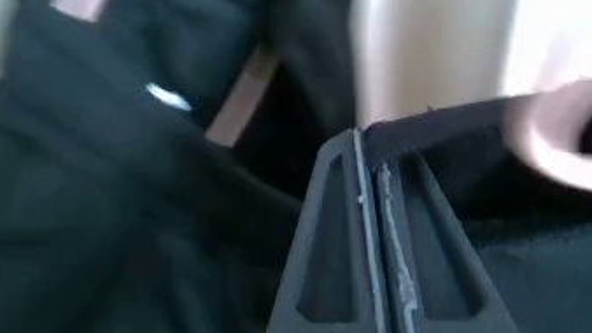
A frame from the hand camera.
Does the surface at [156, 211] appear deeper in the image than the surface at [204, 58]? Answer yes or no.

no

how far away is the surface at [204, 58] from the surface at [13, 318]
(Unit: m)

0.179 m or so.

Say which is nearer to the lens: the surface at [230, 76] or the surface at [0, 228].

The surface at [0, 228] is closest.

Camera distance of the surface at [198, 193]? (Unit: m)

The camera is 0.177 m from the surface at [198, 193].

